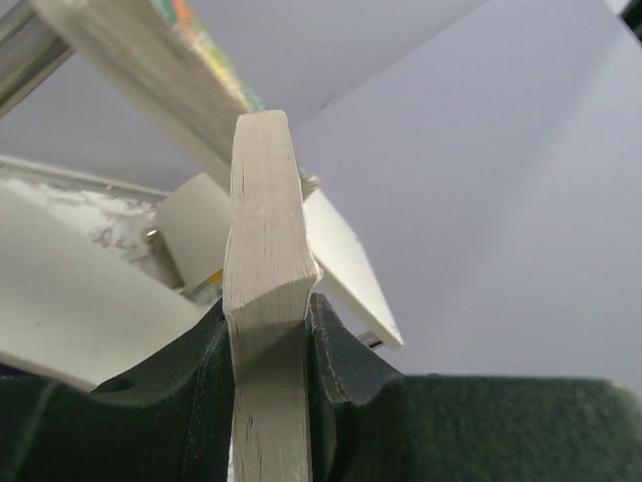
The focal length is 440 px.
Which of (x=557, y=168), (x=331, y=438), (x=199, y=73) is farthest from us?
(x=557, y=168)

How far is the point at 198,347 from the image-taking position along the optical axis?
0.09 m

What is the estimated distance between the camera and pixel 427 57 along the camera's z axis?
37.25 inches

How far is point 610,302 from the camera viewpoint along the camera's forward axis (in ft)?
2.74

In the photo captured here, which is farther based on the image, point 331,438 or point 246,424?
point 246,424

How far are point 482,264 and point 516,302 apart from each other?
9.7 centimetres

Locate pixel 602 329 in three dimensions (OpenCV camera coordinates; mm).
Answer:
(524, 166, 838)

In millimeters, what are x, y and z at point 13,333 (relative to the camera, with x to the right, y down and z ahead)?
(-296, 89, 395)

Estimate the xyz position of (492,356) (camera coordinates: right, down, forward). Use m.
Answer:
(0.341, 0.233, 0.889)

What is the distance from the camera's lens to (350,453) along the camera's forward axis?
54mm

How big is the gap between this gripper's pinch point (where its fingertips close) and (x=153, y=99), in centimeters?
16.6

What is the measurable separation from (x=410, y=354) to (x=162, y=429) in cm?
92.9

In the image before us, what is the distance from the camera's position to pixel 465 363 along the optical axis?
0.90 meters

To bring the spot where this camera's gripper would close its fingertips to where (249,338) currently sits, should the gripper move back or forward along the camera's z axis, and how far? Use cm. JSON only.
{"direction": "back", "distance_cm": 3.3}

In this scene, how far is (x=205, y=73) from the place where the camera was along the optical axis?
25.1cm

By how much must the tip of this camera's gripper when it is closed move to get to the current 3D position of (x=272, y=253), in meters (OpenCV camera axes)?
(0.003, -0.017, -0.023)

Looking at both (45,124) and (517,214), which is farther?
(517,214)

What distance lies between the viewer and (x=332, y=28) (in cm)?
72.3

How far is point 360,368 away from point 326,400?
15 mm

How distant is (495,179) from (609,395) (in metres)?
0.93

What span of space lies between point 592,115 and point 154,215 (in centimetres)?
84.8

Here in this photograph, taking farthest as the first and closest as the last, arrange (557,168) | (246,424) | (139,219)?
(557,168) → (139,219) → (246,424)

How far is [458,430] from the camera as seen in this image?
0.03m

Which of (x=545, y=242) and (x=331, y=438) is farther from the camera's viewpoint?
(x=545, y=242)

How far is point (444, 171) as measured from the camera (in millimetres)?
927

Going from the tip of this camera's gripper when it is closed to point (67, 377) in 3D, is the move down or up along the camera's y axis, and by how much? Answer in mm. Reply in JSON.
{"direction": "down", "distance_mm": 120}

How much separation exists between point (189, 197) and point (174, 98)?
498mm
